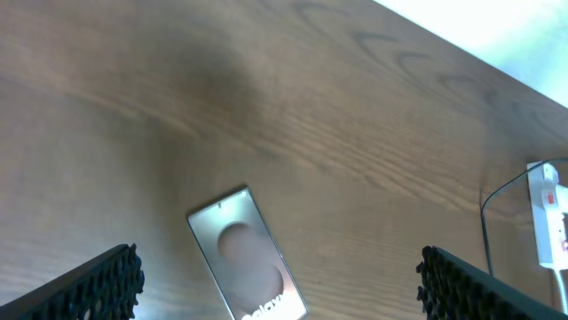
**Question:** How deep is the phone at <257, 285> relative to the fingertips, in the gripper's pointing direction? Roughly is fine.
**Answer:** 16 centimetres

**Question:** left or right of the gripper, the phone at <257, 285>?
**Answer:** Left

